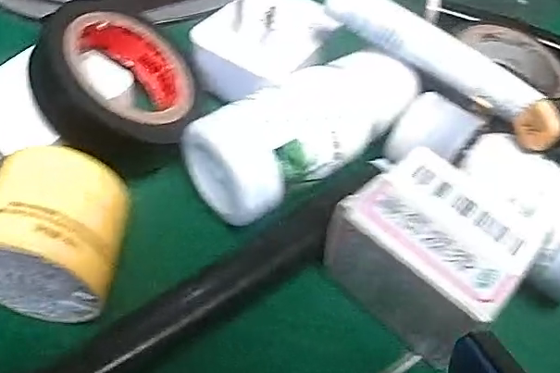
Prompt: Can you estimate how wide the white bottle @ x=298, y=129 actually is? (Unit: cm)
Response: ~2.8 cm

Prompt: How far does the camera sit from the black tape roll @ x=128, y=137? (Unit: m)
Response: ~0.146 m

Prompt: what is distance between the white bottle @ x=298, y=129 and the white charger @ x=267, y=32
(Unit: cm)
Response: ~4.8 cm

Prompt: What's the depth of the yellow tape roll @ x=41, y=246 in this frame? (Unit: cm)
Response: ~11.4 cm

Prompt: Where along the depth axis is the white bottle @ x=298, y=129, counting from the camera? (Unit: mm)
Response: ~146 mm

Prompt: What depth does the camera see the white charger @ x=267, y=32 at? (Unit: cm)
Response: ~18.1 cm

